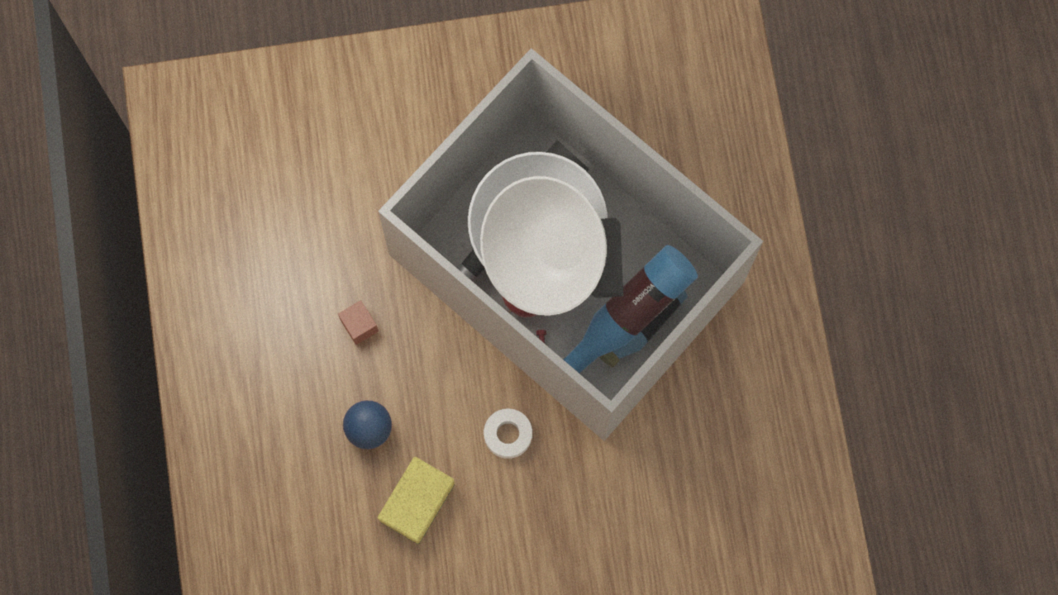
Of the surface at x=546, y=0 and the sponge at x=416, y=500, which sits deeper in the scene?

surface at x=546, y=0

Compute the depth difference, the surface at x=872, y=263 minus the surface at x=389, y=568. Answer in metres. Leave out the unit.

0.92

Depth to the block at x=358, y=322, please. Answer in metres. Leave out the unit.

2.68

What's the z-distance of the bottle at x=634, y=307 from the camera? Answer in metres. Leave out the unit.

2.59

